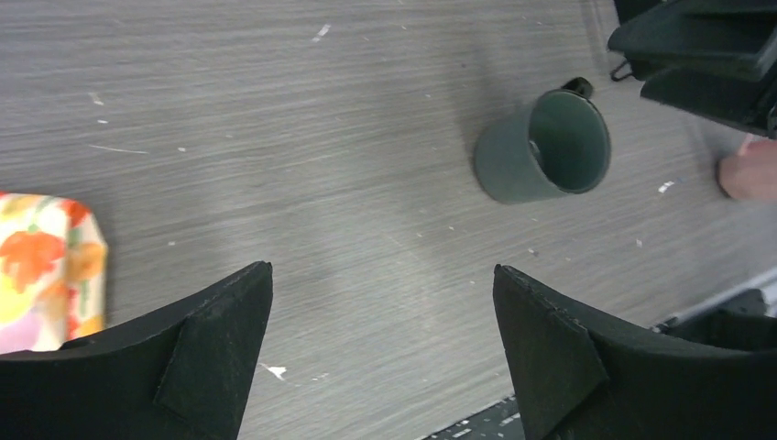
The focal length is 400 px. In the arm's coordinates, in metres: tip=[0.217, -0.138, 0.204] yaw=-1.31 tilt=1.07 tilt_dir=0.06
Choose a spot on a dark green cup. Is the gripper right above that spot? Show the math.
Dark green cup: at (543, 150)
Going straight down, the gripper lands at: (305, 280)
Offset right in the image ≈ 0.233 m
Offset up in the image ≈ 0.131 m
Image right, in the arm's axes = (cos(yaw), sin(yaw)) = (cos(-1.31), sin(-1.31)) = (0.258, -0.966)
Image up, in the arm's axes = (-sin(yaw), cos(yaw)) = (0.966, 0.258)
Move = offset right × image right + offset up × image up = 0.233 × (0.258, -0.966) + 0.131 × (0.966, 0.258) = (0.187, -0.191) m
Target = tip + move = (0.217, -0.138) + (0.187, -0.191) = (0.404, -0.329) m
Distance to move = √(0.187² + (-0.191)²) = 0.267 m
Lined up (within 0.02 m)? 0.267 ≥ 0.02, so no
